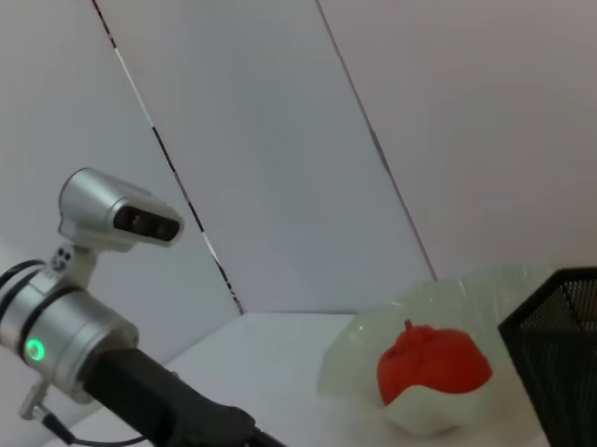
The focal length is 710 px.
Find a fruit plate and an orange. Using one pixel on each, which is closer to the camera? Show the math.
Fruit plate: pixel (449, 306), depth ≈ 65.2 cm
Orange: pixel (431, 367), depth ≈ 52.5 cm
Comparison: 52.5 < 65.2
Closer to the camera: orange
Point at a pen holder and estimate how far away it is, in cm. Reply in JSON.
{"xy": [579, 365], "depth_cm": 36.7}
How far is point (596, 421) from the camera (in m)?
0.38
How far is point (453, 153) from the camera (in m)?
0.63
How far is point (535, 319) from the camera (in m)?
0.42
